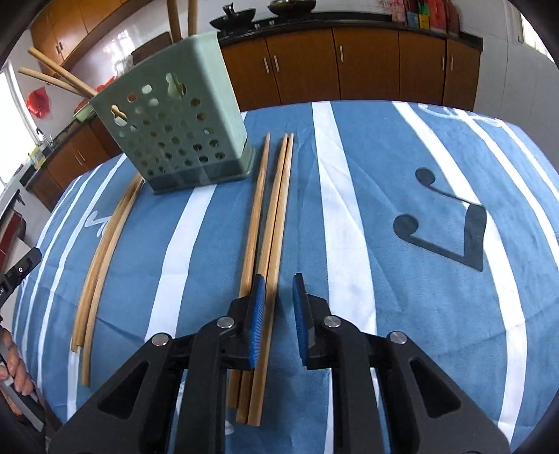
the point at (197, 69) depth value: 11.5 cm.
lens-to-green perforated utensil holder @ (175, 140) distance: 16.9 cm.
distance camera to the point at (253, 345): 6.9 cm.
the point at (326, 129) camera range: 23.4 cm.
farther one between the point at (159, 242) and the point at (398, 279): The point at (159, 242).
